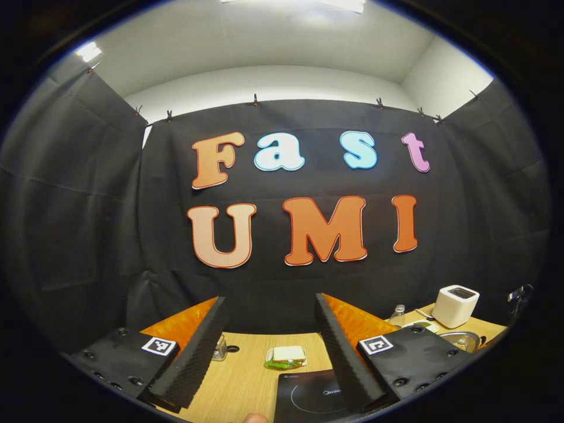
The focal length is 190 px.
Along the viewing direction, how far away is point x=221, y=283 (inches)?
29.0

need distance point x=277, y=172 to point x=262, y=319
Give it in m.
0.746

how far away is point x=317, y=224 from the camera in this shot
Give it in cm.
75.4

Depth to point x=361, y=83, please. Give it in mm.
1475

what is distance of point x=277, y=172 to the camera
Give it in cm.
82.0

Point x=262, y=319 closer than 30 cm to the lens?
no

